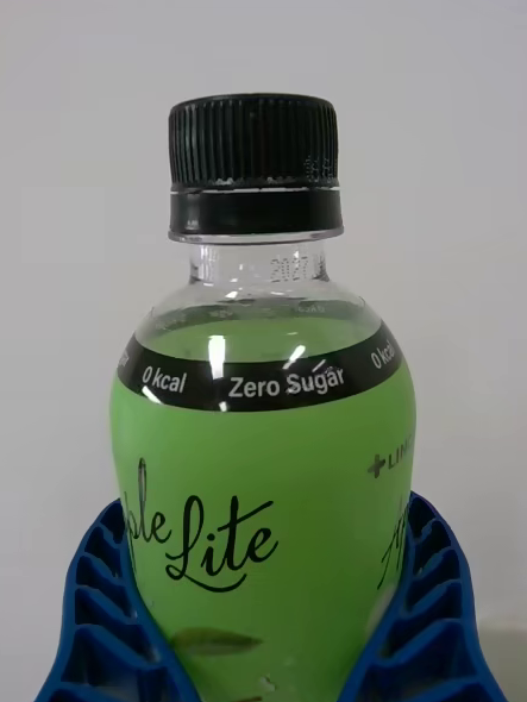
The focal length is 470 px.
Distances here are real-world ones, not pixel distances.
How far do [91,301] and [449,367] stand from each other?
0.222 meters

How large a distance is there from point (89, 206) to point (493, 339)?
0.814 ft

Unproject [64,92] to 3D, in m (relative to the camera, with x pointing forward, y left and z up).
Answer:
(0.275, 0.120, 0.156)

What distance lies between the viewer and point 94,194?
28.5cm

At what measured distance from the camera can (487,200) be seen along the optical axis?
0.237 meters

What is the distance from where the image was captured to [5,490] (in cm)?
35.6

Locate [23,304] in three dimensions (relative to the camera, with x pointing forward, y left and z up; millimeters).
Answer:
(310, 160, 32)

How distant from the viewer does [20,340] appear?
31.5 centimetres

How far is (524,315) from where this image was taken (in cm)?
24.2

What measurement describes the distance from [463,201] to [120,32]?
21.8cm

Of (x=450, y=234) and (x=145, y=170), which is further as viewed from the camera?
(x=145, y=170)

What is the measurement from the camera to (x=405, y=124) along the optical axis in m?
0.243

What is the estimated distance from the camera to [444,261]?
244 millimetres

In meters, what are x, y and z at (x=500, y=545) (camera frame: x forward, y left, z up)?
(0.254, -0.129, -0.106)

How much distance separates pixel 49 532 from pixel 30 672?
14.6 cm

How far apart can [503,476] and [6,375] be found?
319 mm

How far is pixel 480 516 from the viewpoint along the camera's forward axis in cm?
25.4

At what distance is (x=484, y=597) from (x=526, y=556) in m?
0.035

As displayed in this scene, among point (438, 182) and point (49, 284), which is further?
point (49, 284)

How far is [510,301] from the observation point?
9.54 inches

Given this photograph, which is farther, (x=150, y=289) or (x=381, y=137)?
(x=150, y=289)
